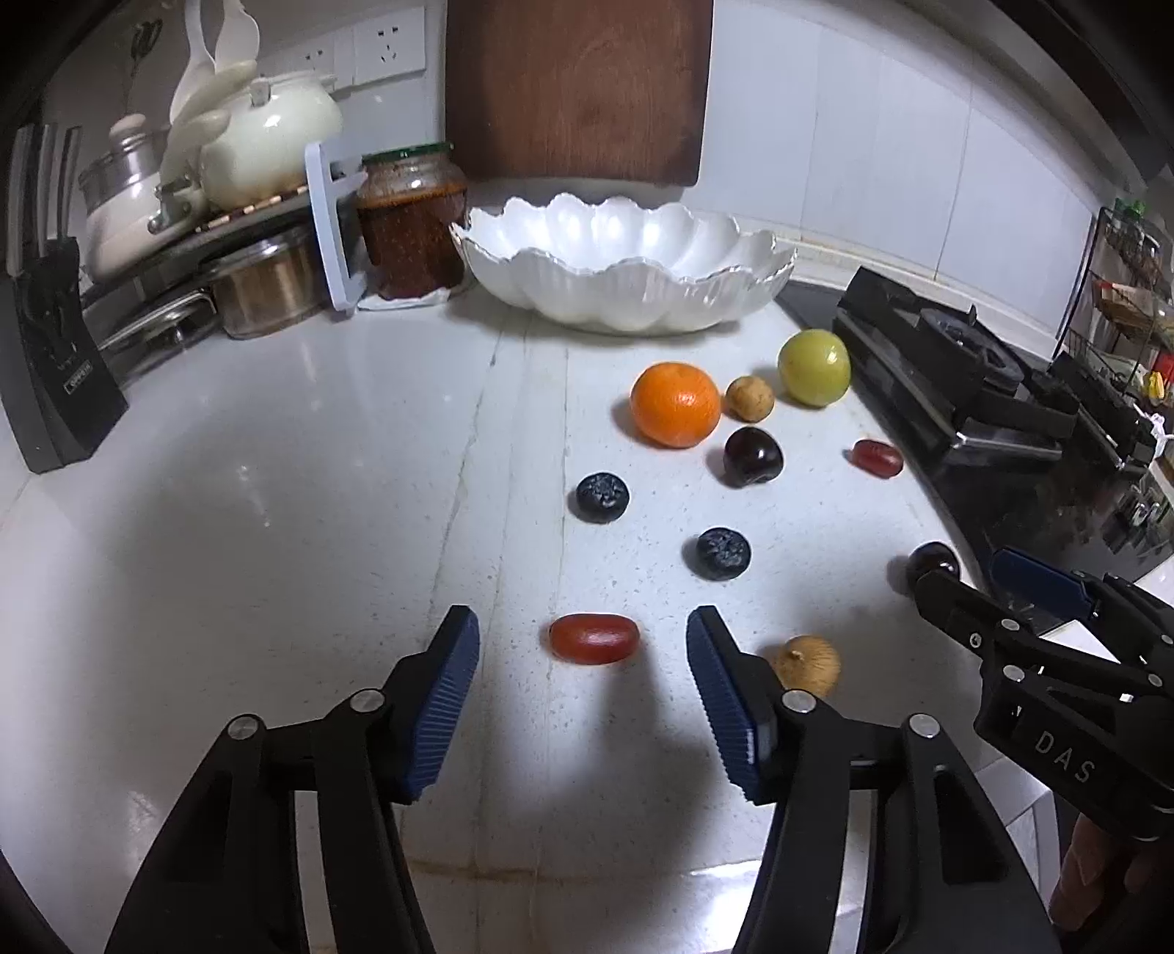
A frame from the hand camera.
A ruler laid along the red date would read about 3.0 cm.
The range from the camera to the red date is 14.0 cm.
